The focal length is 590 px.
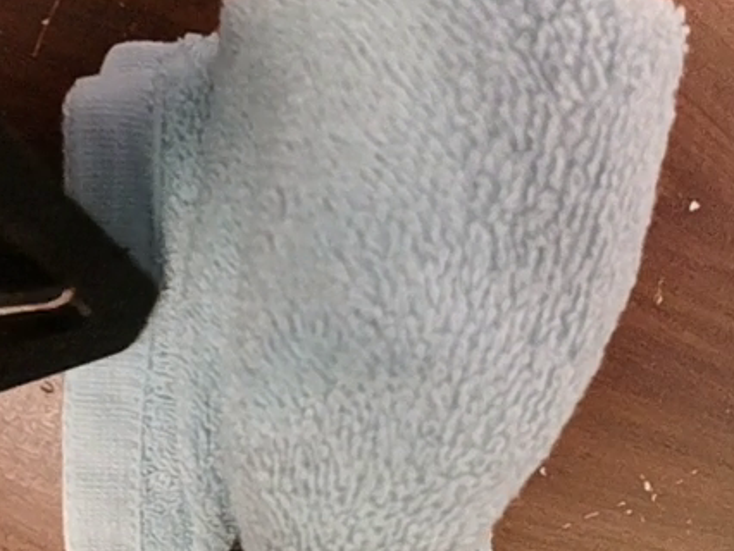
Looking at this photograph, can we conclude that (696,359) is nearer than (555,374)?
No

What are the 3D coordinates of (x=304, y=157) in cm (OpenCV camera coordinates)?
(-0.9, -1.6, 8.0)

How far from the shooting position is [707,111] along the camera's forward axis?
5.30 inches

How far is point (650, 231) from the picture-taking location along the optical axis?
0.440ft

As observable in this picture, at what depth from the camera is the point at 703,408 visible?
0.468 feet

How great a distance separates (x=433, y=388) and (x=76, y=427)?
84 millimetres

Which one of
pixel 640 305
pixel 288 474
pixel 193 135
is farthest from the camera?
pixel 640 305

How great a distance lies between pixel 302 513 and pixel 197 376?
1.77 inches

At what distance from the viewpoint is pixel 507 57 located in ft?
0.234

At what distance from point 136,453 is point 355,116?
8.4 centimetres

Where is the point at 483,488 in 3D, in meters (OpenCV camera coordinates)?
(0.016, 0.029, 0.075)

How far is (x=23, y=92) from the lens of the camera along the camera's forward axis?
4.23 inches

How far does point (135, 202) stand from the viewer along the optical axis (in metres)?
0.105

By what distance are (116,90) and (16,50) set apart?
0.032m

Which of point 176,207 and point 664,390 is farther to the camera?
point 664,390

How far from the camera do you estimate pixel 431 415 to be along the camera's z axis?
0.074m

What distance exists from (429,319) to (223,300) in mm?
45

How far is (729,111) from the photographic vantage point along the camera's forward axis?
13.6cm

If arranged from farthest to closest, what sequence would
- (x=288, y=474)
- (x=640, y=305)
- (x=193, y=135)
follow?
1. (x=640, y=305)
2. (x=193, y=135)
3. (x=288, y=474)

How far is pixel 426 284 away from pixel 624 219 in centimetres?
2.9

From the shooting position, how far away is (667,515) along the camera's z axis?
14.5 centimetres

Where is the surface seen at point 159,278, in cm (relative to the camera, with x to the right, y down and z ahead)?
(-4.0, 0.1, 10.8)

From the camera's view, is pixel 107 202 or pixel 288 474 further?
pixel 107 202
